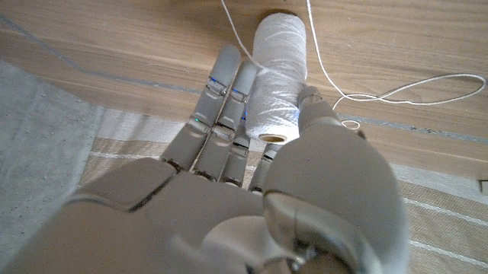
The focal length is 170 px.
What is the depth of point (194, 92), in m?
0.324
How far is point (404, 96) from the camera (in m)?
0.210
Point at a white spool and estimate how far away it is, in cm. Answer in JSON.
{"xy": [280, 37], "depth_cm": 11.6}
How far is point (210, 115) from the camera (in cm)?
10.5
